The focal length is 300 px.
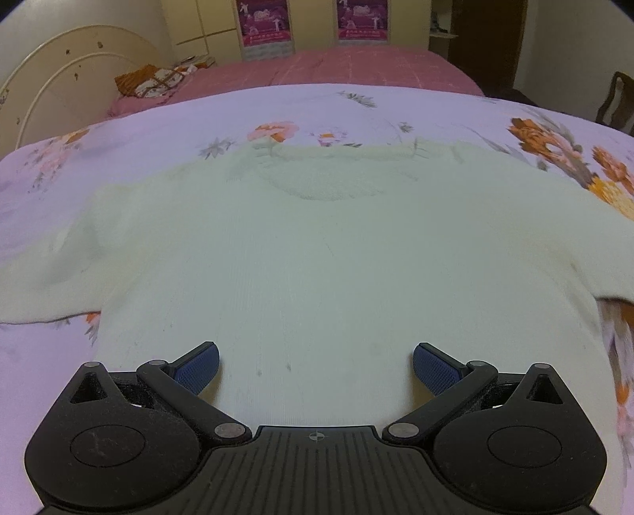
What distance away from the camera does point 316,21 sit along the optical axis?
5.277ft

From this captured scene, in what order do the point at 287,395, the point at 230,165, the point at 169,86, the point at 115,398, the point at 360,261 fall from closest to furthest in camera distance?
the point at 115,398 → the point at 287,395 → the point at 360,261 → the point at 230,165 → the point at 169,86

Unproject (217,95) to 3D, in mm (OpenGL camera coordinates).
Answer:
(-157, 282, -382)

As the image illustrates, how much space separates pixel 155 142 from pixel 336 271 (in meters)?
0.310

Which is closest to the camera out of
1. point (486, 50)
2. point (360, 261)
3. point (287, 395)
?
point (287, 395)

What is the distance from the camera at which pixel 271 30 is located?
5.419 feet

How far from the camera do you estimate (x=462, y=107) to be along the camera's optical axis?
1.063 ft

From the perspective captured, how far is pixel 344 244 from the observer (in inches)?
7.74

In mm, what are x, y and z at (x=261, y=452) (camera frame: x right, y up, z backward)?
(-12, -38, -54)

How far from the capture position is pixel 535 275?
16.9 cm

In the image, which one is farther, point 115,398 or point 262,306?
point 262,306

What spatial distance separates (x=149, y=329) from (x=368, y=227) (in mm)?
166

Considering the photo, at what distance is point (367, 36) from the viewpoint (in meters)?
1.716

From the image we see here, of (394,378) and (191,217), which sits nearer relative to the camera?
(394,378)

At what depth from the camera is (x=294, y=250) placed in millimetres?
197

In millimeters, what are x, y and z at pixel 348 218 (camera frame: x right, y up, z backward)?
(22, 41, -210)

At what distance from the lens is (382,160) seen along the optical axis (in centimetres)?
24.8

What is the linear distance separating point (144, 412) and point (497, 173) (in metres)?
0.302

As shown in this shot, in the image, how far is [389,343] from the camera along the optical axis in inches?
6.17

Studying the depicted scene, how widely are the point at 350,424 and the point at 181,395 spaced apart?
0.297 feet

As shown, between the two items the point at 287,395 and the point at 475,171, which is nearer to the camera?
the point at 287,395

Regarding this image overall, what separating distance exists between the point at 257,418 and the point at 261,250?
0.358 feet

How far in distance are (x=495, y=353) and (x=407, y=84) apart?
4.019 ft
